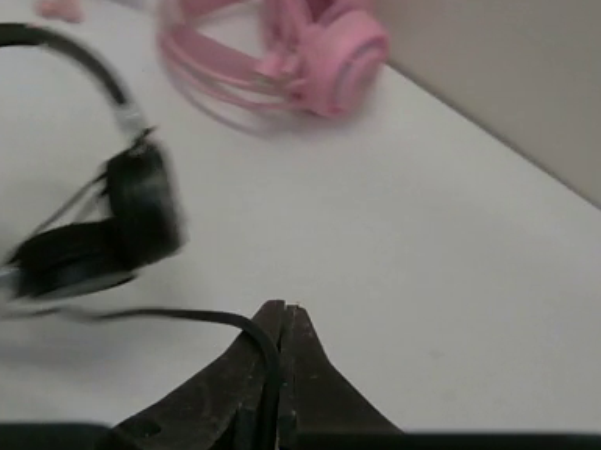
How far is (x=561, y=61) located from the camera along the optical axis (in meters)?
0.614

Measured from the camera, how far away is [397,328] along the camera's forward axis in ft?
1.806

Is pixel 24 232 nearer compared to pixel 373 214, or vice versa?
pixel 24 232

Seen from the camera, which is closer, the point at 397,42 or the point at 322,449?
the point at 322,449

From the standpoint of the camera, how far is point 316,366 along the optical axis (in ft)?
0.335

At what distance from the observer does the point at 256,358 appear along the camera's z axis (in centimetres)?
10.5

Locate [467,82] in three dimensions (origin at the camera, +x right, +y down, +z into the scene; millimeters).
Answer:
(185, -158, 679)

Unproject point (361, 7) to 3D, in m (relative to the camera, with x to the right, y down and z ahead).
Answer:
(0.058, -0.207, 0.586)

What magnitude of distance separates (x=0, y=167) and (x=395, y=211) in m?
0.356

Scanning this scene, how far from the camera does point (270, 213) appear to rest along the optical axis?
55.6cm

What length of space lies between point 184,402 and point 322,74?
1.625ft

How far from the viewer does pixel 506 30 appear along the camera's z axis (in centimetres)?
61.4

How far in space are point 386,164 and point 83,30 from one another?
1.045ft

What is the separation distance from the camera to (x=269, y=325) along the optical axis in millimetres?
129

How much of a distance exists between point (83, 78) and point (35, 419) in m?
0.294

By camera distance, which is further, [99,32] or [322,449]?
[99,32]

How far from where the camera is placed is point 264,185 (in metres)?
0.567
